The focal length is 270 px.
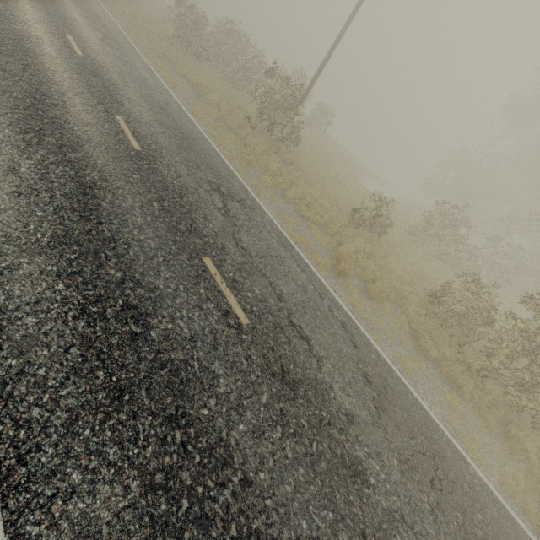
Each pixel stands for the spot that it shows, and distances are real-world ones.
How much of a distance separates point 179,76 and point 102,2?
8.39 m

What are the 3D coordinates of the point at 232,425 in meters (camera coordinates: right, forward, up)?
(-0.54, 3.87, -2.23)

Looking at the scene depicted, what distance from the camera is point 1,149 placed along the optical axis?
16.8 ft

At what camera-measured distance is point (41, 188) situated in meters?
4.97

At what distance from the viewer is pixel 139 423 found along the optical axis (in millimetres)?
3354

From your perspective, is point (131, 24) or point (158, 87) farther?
point (131, 24)

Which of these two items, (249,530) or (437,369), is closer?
(249,530)

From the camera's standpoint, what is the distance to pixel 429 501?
15.6ft

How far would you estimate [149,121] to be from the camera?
29.8ft

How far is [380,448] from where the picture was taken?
497cm

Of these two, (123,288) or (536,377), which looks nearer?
(123,288)

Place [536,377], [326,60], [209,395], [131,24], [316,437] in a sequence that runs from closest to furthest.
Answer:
[209,395]
[316,437]
[536,377]
[326,60]
[131,24]

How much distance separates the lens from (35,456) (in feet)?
9.03

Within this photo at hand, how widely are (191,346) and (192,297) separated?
100 cm

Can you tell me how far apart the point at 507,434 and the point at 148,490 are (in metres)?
10.1

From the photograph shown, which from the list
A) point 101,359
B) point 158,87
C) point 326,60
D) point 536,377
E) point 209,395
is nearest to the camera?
point 101,359

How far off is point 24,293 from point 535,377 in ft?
40.1

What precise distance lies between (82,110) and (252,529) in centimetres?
978

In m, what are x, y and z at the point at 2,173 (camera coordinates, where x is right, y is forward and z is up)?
(-4.74, 4.77, 1.71)

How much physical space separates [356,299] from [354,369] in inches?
126

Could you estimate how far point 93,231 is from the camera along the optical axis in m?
4.90

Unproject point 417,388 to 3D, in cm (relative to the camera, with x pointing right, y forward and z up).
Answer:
(396, 725, -318)

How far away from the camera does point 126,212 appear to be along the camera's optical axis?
5629 millimetres
